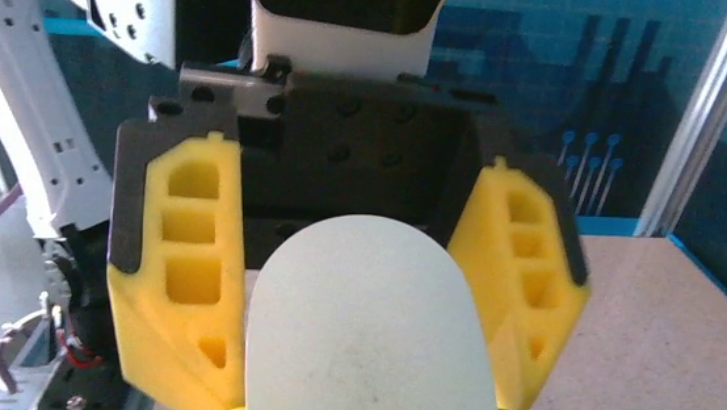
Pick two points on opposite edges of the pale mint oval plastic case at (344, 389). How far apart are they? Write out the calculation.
Real size ≈ 3.9 cm
Edge pixels: (246, 389), (492, 389)
Apparent size = 492 − 246 = 246 px
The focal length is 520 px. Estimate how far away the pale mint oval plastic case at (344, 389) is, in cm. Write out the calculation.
Depth = focal length × real size / apparent size = 520 × 3.9 / 246 = 8.2 cm
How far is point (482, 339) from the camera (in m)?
0.087
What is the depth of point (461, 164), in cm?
14.9
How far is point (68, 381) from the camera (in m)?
0.464
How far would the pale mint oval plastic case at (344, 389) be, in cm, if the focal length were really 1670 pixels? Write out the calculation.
Depth = focal length × real size / apparent size = 1670 × 3.9 / 246 = 26.5 cm
